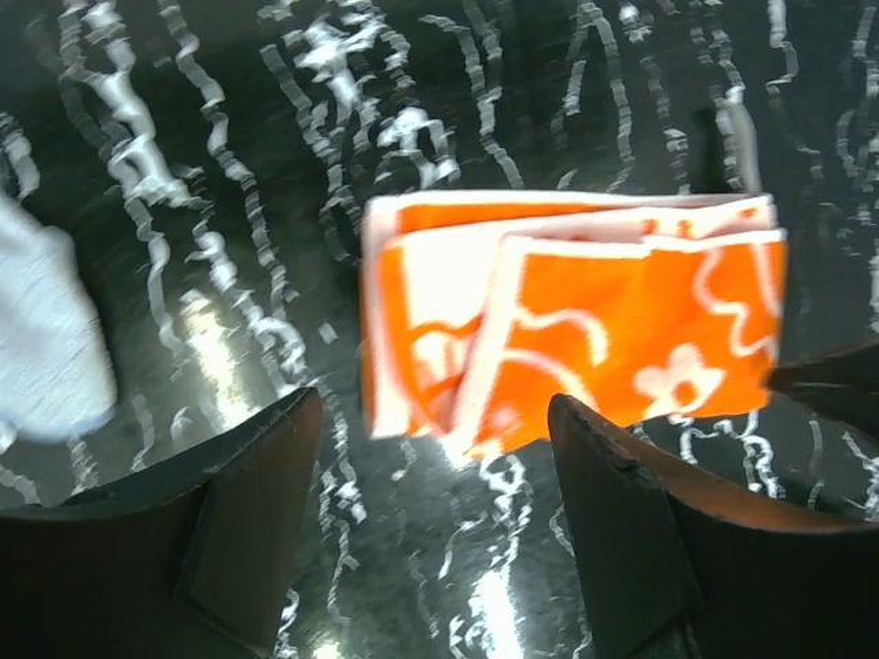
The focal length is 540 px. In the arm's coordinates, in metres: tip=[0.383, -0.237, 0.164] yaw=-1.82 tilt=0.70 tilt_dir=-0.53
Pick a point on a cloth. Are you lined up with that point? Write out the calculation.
Cloth: at (56, 374)
Where the gripper would land if lowered straight down: (379, 325)
Offset right in the picture ≈ -0.148 m
Offset up in the picture ≈ -0.019 m
Picture right, in the arm's axes = (cos(yaw), sin(yaw)) = (cos(-1.82), sin(-1.82)) = (-0.247, -0.969)
Picture up, in the arm's axes = (-sin(yaw), cos(yaw)) = (0.969, -0.247)
Move = offset right · picture right + offset up · picture up = -0.148 · (-0.247, -0.969) + (-0.019) · (0.969, -0.247) = (0.018, 0.148) m
New position = tip + move = (0.383, -0.237) + (0.018, 0.148) = (0.401, -0.089) m
Length of the move = √(0.018² + 0.148²) = 0.149 m
Lined up (within 0.02 m)? 0.149 ≥ 0.02, so no
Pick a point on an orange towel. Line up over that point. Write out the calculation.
Orange towel: at (508, 298)
Where the gripper would land if lowered straight down: (379, 325)
Offset right in the picture ≈ 0.068 m
Offset up in the picture ≈ 0.012 m
Picture right, in the arm's axes = (cos(yaw), sin(yaw)) = (cos(-1.82), sin(-1.82)) = (-0.247, -0.969)
Picture up, in the arm's axes = (-sin(yaw), cos(yaw)) = (0.969, -0.247)
Move = offset right · picture right + offset up · picture up = 0.068 · (-0.247, -0.969) + 0.012 · (0.969, -0.247) = (-0.005, -0.069) m
New position = tip + move = (0.383, -0.237) + (-0.005, -0.069) = (0.378, -0.306) m
Length of the move = √((-0.005)² + (-0.069)²) = 0.069 m
Already lined up (within 0.02 m)? 0.069 ≥ 0.02, so no
